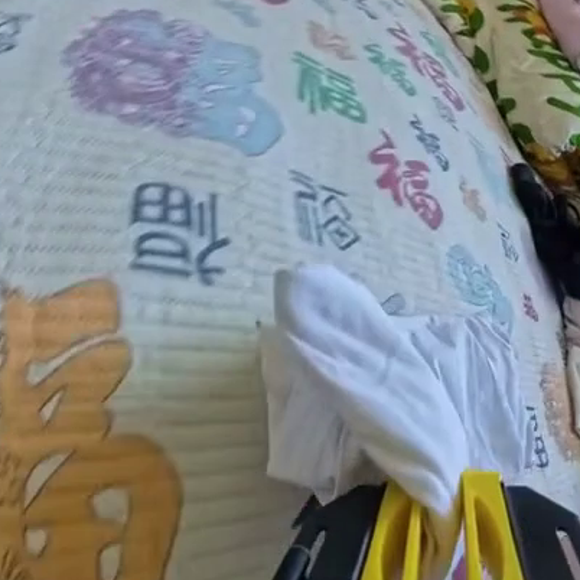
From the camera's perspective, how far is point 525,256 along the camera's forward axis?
28.48 inches

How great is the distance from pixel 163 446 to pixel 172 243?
0.410 feet

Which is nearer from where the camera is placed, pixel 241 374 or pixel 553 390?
pixel 241 374

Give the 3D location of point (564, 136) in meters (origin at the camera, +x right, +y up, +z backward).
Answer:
(0.722, 0.525, -1.028)

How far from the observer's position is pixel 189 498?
7.96 inches

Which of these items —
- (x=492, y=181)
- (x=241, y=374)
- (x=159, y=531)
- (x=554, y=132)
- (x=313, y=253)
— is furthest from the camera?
(x=554, y=132)

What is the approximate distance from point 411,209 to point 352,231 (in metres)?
0.12

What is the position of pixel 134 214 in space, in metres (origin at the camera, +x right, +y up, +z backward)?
(-0.098, 0.052, -0.265)

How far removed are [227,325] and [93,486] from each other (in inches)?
4.87

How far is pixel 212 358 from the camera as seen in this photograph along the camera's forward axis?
251 mm

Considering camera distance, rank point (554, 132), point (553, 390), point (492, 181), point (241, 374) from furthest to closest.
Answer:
point (554, 132) > point (492, 181) > point (553, 390) > point (241, 374)

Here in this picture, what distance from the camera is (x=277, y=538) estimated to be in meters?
0.21

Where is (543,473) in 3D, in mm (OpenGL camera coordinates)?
(337, -233, -431)

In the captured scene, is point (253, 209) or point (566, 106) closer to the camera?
point (253, 209)

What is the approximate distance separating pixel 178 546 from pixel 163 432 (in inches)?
2.35

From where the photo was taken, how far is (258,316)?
0.28m

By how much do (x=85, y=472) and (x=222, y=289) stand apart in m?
0.14

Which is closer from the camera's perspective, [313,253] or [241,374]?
[241,374]

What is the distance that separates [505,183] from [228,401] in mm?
817

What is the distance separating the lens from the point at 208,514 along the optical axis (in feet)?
0.66

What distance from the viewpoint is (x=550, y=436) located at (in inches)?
19.23

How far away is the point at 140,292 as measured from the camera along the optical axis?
0.24m

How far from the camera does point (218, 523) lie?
20.2 centimetres
